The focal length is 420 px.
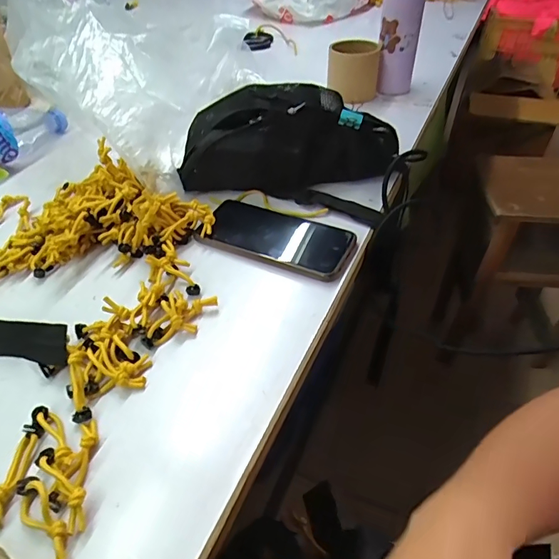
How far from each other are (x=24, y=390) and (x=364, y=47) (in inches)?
26.95

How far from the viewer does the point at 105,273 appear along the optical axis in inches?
16.57

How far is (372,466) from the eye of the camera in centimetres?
117.5

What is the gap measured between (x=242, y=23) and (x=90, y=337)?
1.995 feet

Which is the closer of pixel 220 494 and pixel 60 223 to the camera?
pixel 220 494

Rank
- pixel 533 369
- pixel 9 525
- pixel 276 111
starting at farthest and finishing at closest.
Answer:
pixel 533 369
pixel 276 111
pixel 9 525

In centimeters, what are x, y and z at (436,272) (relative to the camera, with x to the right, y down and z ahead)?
(53.8, -2.6, 144.5)

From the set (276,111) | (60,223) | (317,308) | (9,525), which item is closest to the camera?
(9,525)

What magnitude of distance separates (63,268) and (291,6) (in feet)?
2.964

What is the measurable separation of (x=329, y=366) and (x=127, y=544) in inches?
34.95

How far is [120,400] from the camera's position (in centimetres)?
32.0

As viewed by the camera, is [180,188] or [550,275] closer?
[180,188]

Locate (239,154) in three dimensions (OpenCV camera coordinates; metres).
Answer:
(-0.048, -0.148, 0.500)

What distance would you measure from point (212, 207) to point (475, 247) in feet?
3.741

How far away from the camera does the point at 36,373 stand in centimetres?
33.6

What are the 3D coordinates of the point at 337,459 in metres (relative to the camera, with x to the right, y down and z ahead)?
(0.162, 0.503, 1.180)

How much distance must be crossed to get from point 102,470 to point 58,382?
86 mm

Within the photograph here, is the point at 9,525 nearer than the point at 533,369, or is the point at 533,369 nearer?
the point at 9,525

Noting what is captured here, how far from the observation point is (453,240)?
1.376 meters

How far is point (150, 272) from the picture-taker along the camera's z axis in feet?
1.352

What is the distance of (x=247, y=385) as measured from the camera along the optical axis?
0.328 m

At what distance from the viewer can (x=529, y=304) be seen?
4.265 feet

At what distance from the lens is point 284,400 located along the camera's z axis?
31.5cm
